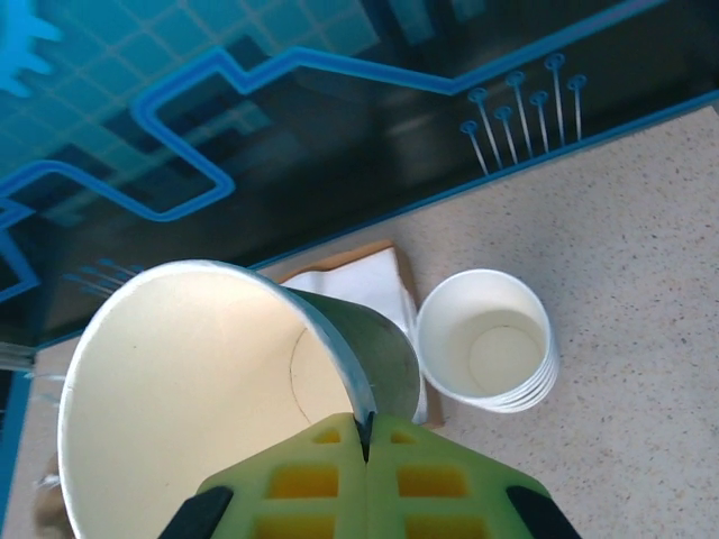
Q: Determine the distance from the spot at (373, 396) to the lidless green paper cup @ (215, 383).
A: They're about 8.0 centimetres apart.
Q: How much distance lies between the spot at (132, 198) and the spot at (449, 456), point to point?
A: Estimated: 53.2 centimetres.
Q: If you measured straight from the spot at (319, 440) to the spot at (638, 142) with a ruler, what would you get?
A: Close to 52.9 centimetres.
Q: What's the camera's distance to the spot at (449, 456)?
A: 7.0 centimetres, roughly.
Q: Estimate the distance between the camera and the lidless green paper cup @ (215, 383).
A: Around 15.2 centimetres.
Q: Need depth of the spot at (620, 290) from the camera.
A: Somewhere near 43.0 centimetres.
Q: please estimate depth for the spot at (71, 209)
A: Its depth is about 51.0 centimetres.
